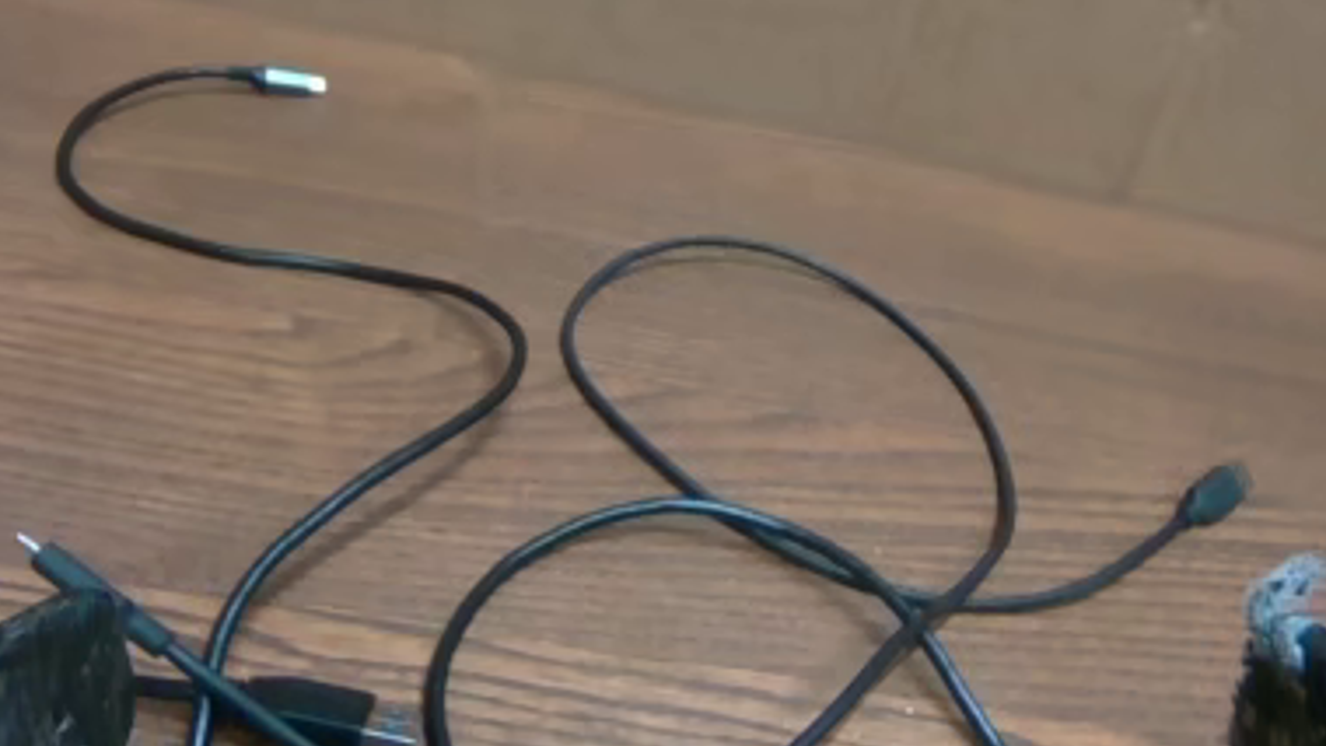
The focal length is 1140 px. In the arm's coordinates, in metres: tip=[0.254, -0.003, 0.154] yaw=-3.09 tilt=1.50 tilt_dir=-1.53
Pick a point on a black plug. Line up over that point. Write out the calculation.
Black plug: at (334, 719)
Going straight down, the gripper lands: below the image
Gap right in the image: about -0.044 m
Gap up in the image: about 0.100 m
Image right, in the arm's axes = (cos(yaw), sin(yaw)) = (cos(-3.09), sin(-3.09)) = (-0.999, -0.052)
Image up, in the arm's axes = (-sin(yaw), cos(yaw)) = (0.052, -0.999)
Move = gap right * image right + gap up * image up = -0.044 * (-0.999, -0.052) + 0.100 * (0.052, -0.999) = (0.049, -0.098) m
Target = tip + move = (0.254, -0.003) + (0.049, -0.098) = (0.303, -0.101) m
Distance to move = sqrt(0.049^2 + (-0.098)^2) = 0.110 m
Lined up before the move (within 0.02 m)? 0.110 >= 0.02, so no
